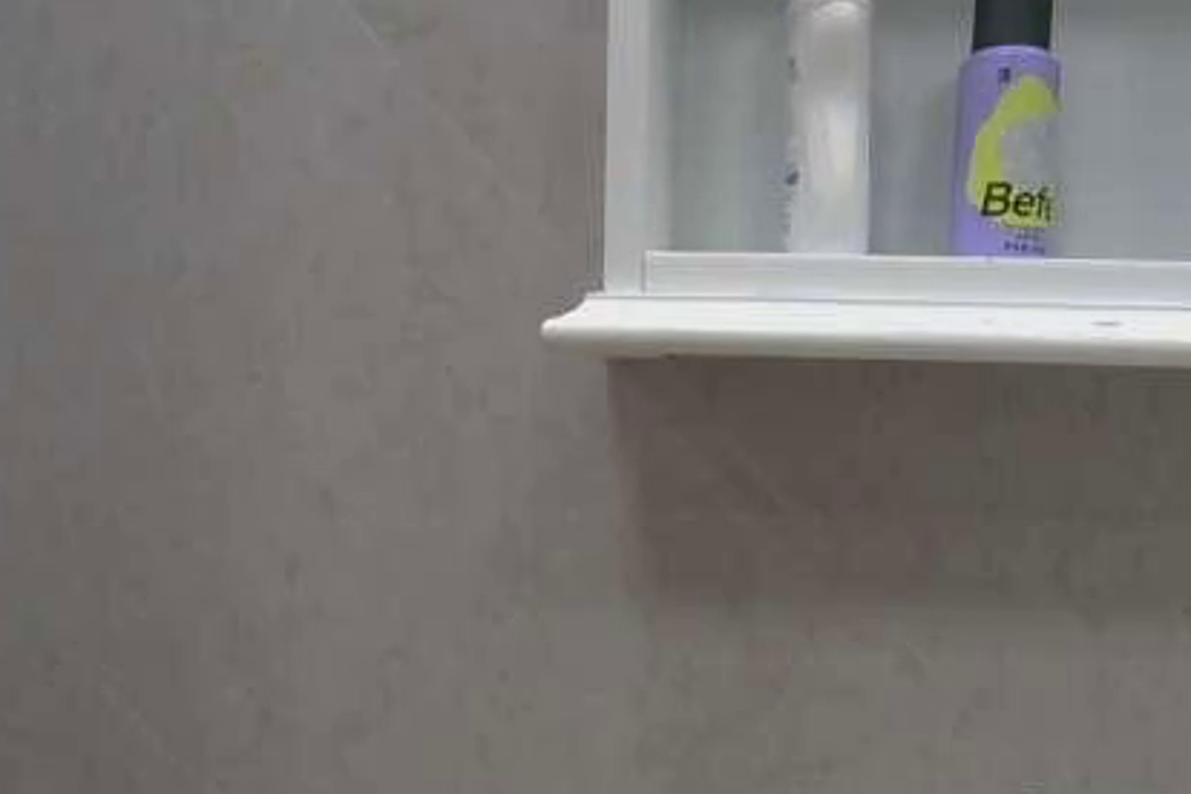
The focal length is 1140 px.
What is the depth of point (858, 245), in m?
0.507
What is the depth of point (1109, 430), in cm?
55.1
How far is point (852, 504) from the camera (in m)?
0.574
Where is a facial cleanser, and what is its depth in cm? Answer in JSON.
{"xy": [827, 81], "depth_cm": 49.6}
